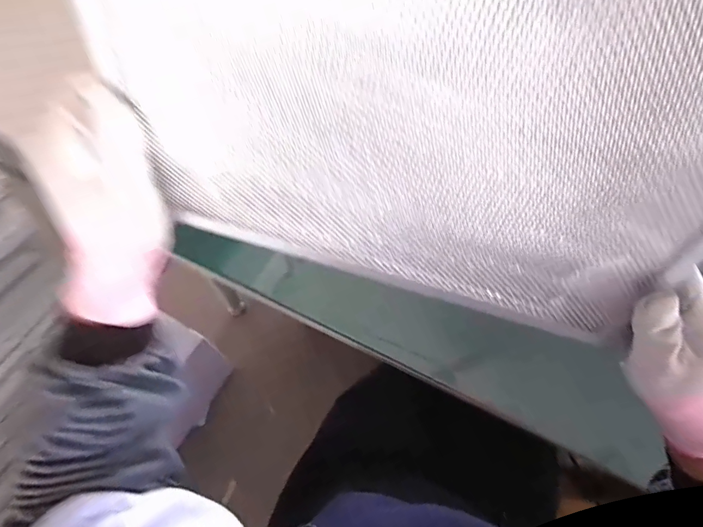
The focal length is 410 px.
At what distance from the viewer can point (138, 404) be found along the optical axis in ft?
0.999

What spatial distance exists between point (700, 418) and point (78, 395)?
416 millimetres

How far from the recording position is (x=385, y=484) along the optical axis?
0.574 meters

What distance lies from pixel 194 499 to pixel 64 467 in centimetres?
8.9

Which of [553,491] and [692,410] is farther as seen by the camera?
[553,491]

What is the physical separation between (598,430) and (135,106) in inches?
30.56

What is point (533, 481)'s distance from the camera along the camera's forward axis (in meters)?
0.516

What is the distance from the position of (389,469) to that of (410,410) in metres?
0.084

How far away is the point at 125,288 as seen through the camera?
11.32 inches

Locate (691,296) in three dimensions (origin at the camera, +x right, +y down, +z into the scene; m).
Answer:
(0.203, 0.020, 0.227)

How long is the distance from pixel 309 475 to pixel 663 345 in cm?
48.8

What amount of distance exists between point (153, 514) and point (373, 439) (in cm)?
36.5

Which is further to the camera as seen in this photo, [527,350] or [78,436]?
[527,350]

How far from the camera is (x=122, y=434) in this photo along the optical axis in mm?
298

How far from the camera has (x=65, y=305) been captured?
0.276 meters

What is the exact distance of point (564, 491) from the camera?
1.624 ft

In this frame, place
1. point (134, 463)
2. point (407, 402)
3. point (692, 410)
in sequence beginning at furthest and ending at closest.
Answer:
point (407, 402) → point (134, 463) → point (692, 410)

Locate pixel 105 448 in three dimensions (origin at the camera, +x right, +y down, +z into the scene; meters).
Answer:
(-0.165, 0.126, 0.299)

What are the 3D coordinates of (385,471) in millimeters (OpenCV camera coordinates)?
(50, 293, 579)

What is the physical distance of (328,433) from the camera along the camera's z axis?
608mm

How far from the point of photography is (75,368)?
11.39 inches

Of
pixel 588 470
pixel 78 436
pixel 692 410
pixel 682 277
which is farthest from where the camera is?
pixel 588 470

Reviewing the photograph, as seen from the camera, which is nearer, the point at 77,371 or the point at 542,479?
the point at 77,371
